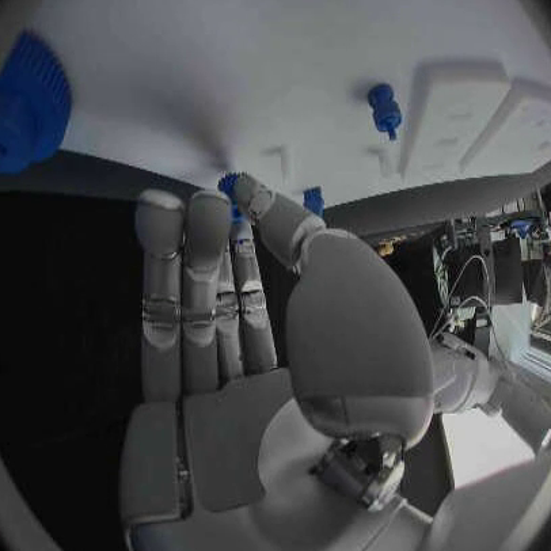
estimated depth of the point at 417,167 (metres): 0.128
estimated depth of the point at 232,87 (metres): 0.061
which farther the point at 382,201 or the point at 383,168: point at 382,201
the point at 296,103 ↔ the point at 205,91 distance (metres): 0.044
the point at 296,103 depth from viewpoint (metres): 0.075
